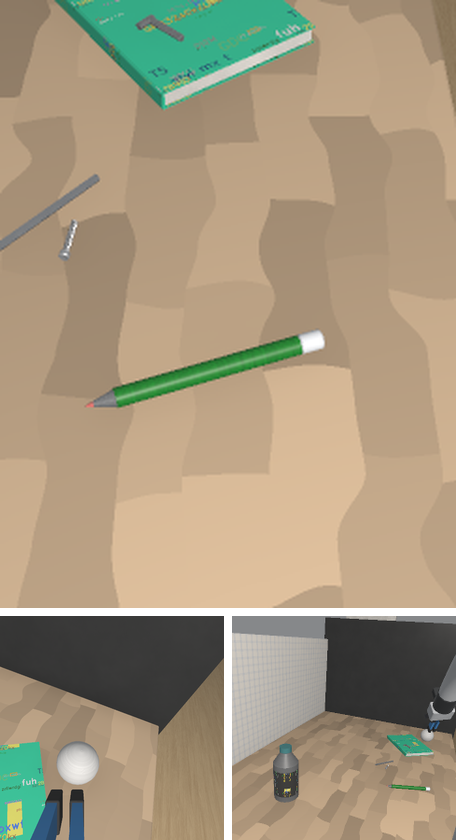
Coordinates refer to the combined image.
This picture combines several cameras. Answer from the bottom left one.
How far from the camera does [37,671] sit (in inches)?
13.22

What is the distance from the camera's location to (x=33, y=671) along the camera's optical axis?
338 millimetres

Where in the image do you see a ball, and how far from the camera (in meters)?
[77, 763], 0.201 meters

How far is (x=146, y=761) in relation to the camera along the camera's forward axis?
0.304 metres

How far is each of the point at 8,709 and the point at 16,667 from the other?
113 mm

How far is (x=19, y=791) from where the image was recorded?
7.64 inches

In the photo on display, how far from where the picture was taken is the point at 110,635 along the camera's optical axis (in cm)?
26.9

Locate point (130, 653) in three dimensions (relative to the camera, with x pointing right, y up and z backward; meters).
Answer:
(0.026, 0.116, -0.283)

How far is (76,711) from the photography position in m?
0.328

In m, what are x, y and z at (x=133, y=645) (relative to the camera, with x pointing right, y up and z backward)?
(0.029, 0.124, -0.275)

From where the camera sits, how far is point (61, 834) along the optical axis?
0.639 ft

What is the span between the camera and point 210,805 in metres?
1.127

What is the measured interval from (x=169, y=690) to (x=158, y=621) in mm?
108
